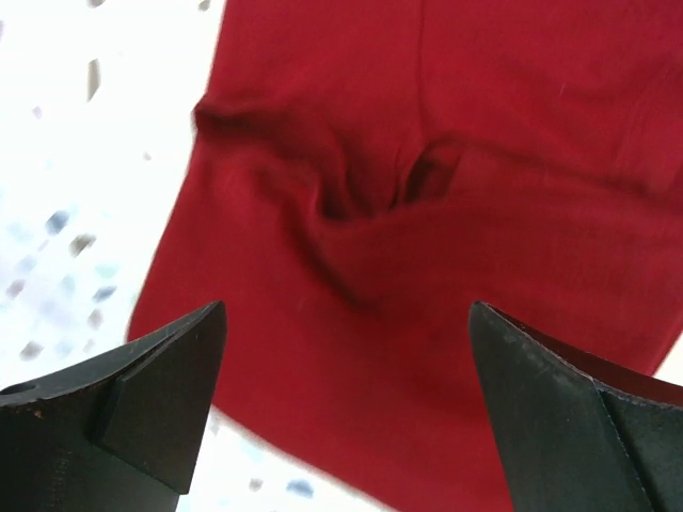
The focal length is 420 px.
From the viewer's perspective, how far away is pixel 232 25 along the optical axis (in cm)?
19.7

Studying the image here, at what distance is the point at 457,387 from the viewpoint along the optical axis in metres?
0.202

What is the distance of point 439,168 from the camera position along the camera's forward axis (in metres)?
0.185

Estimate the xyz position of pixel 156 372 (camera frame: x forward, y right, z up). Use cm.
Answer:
(9.6, -4.4, -2.5)

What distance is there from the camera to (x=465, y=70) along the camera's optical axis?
0.589 feet

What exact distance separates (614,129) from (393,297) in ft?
0.378

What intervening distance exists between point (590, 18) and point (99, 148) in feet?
0.818

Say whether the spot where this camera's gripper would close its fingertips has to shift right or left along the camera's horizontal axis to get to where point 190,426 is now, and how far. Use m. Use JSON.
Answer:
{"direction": "left", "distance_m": 0.043}

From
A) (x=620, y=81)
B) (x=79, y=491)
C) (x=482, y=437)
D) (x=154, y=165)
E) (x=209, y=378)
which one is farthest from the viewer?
(x=154, y=165)

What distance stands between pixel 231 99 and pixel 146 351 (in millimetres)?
144

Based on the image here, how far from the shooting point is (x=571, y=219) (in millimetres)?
176

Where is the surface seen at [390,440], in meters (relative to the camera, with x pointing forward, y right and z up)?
(0.210, 0.020, -0.089)

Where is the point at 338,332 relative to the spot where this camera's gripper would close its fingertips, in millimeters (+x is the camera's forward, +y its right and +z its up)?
(57, -4, -16)

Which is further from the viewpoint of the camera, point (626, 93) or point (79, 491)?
point (626, 93)

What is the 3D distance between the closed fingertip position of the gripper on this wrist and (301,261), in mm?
59

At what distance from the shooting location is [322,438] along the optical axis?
0.217 m

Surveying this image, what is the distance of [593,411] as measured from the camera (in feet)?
0.240

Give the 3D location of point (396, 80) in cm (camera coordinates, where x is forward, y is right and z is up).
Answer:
(18.5, 2.1, 8.1)

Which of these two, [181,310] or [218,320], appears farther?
[181,310]

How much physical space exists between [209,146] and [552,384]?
0.595 feet

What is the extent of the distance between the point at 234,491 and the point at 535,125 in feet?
0.871

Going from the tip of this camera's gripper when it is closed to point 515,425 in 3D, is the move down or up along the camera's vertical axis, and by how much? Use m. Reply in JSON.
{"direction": "down", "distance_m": 0.024}

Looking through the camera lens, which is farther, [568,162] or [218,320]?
[568,162]

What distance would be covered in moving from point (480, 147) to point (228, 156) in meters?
0.118

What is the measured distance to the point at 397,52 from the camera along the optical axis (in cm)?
18.4

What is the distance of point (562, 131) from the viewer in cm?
17.2

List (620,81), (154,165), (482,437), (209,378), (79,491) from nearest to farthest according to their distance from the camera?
1. (79,491)
2. (209,378)
3. (620,81)
4. (482,437)
5. (154,165)
